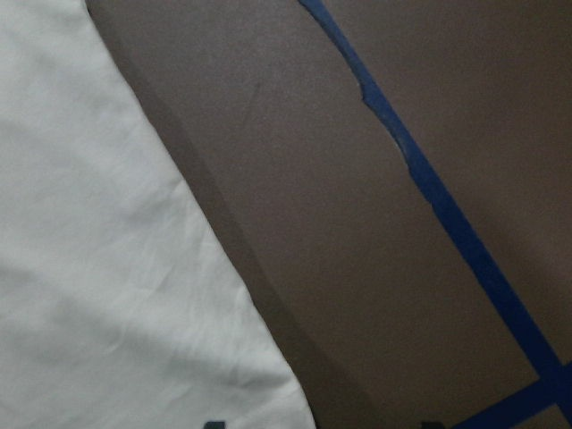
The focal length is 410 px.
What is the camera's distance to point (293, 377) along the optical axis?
166mm

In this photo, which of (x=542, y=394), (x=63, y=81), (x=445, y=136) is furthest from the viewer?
(x=63, y=81)

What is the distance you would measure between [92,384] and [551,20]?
0.262 m

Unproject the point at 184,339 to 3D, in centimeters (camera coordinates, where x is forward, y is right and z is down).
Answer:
(17.6, -4.4, 5.4)

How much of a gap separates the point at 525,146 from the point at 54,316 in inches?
8.69

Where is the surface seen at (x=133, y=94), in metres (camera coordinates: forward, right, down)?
(0.203, -0.076, -0.059)

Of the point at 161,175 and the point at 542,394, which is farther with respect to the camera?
the point at 161,175

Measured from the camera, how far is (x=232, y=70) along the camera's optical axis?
20.3 cm

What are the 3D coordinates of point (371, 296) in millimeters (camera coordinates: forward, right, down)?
(173, 35, 35)

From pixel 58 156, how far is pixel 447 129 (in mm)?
184

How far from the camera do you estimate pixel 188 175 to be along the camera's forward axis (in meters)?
0.194

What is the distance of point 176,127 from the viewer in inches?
7.89

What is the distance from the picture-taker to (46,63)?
21.4 centimetres

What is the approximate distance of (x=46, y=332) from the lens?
185 mm

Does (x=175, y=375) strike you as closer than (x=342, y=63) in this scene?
Yes

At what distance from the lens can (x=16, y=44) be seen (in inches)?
8.65

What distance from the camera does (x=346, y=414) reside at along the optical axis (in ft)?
0.542

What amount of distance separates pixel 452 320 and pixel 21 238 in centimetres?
19.8

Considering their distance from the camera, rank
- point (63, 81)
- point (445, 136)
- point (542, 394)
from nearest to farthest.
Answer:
point (542, 394)
point (445, 136)
point (63, 81)

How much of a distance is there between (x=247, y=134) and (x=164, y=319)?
9.1cm

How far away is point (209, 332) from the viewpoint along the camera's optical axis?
17.5 centimetres

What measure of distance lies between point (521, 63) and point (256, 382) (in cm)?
18.2
